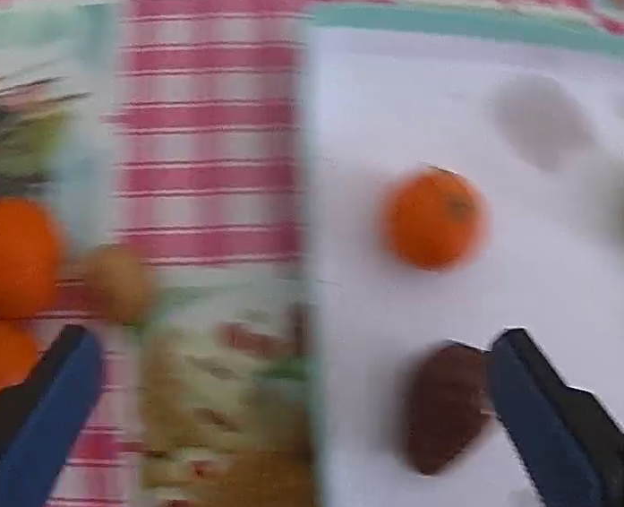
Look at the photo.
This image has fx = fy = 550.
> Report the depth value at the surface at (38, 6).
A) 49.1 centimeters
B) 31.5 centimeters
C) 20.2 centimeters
C
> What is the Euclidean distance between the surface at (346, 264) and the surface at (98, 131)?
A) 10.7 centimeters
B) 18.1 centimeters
A
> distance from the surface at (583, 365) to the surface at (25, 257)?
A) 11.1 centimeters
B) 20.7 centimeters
B
